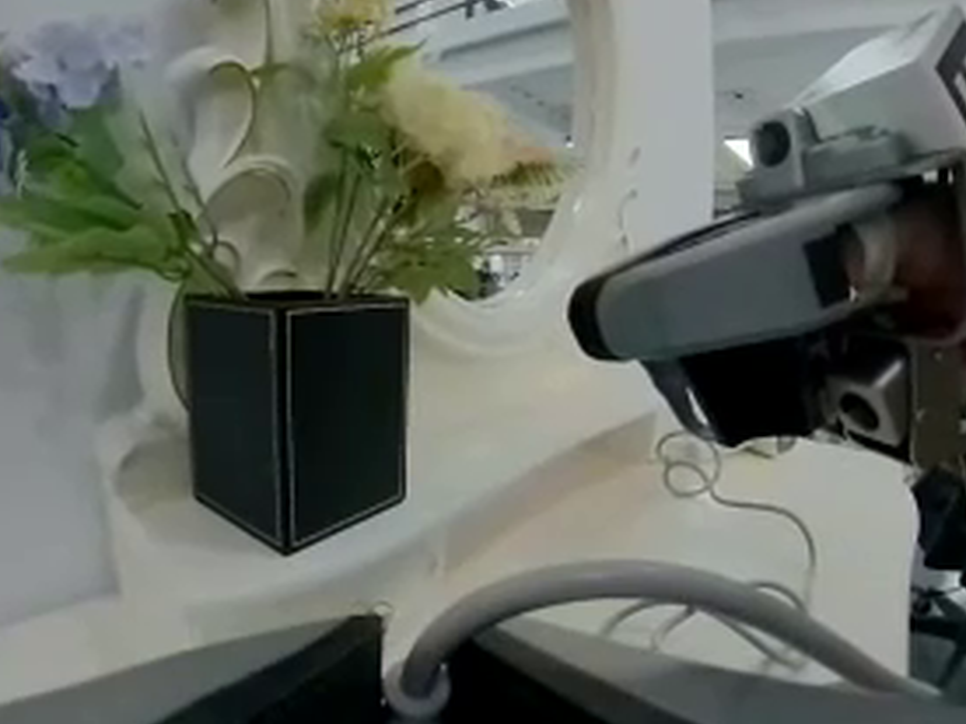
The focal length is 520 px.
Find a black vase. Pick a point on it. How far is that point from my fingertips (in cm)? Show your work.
Where the fingertips would meet: pixel (457, 606), depth: about 11.0 cm
Black vase: pixel (295, 379), depth: about 22.9 cm
Ahead = object depth - fingertip depth = 22.9 - 11.0 = 11.9 cm
Right of the fingertips: about -6.4 cm
Down from the fingertips: about -4.7 cm
Total distance = sqrt(ahead^2 + right^2 + down^2) = sqrt(11.9^2 + (-6.4)^2 + (-4.7)^2) = 14.3 cm
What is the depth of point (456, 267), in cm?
36.5
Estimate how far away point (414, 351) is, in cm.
45.2
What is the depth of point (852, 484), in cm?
56.4
